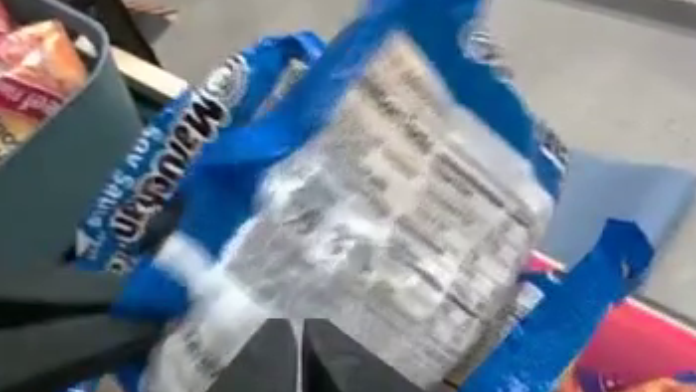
Estimate the camera's range to the spot at pixel column 249, row 164.
10.8 cm
Tell me which of the spot at pixel column 64, row 353 and the spot at pixel column 647, row 64 sits nearer to the lens.
the spot at pixel column 64, row 353
What's the as-the-crow-flies distance from the spot at pixel column 64, row 341 to the spot at pixel column 64, row 353?
0.2 cm
Identify the one closer to the camera: the spot at pixel column 26, row 377 or the spot at pixel column 617, row 30.
the spot at pixel column 26, row 377
Range to the spot at pixel column 345, row 160?
10.8 cm
